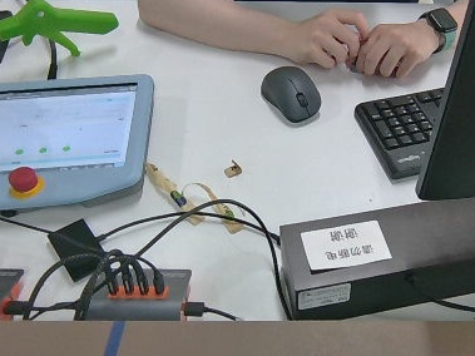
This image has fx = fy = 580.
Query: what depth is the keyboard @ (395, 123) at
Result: 30.1 inches
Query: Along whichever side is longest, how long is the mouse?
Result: 3.5 inches
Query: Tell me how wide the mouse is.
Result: 2.5 inches
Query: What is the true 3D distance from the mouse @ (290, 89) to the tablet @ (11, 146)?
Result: 14.0 inches
